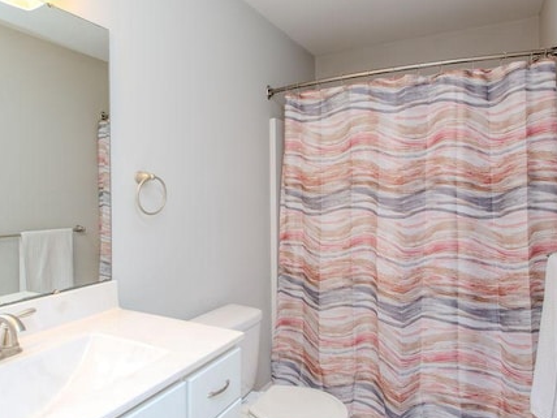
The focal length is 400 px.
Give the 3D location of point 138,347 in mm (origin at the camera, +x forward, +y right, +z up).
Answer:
(1094, -391, -385)

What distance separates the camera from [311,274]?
2363 mm

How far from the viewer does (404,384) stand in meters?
2.10

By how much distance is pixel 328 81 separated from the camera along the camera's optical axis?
231cm

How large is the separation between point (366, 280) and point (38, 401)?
5.41ft

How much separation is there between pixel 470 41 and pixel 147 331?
8.55 feet

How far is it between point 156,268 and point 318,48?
2035 mm

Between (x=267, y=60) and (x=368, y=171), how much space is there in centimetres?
93

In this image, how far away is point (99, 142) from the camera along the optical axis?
140 centimetres

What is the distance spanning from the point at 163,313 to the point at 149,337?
21.1 inches

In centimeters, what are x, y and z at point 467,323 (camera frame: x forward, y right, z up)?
(199, 94, -57)

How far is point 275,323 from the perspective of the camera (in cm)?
248

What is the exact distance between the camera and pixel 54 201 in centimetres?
129

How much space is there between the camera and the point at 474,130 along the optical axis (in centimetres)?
198

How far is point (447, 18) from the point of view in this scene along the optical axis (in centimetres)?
245

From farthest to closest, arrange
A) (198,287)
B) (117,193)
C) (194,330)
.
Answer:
(198,287) → (117,193) → (194,330)

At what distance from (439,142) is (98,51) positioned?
160cm

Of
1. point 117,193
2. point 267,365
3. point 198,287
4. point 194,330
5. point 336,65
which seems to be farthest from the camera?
point 336,65

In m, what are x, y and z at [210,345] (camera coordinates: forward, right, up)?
(1.10, -0.19, -0.38)

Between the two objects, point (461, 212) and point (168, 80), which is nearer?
point (168, 80)

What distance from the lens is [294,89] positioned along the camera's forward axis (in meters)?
2.54

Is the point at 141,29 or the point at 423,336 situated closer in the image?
the point at 141,29

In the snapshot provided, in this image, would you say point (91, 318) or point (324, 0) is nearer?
point (91, 318)
